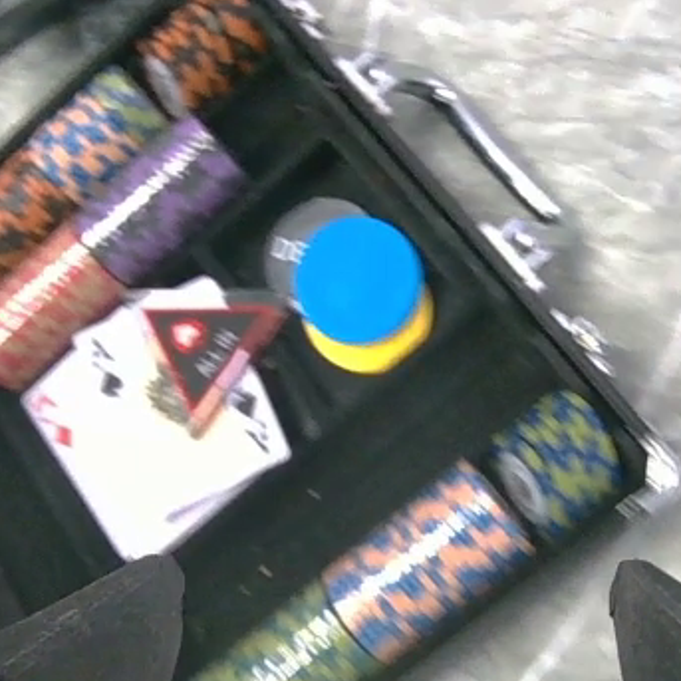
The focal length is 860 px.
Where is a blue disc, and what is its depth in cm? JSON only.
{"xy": [358, 282], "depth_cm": 33.6}
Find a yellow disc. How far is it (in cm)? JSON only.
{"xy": [364, 358], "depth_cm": 34.1}
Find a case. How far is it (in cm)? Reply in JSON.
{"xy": [382, 431], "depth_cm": 34.0}
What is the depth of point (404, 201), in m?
0.333
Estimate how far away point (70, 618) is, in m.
0.109
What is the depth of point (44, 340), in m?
0.356
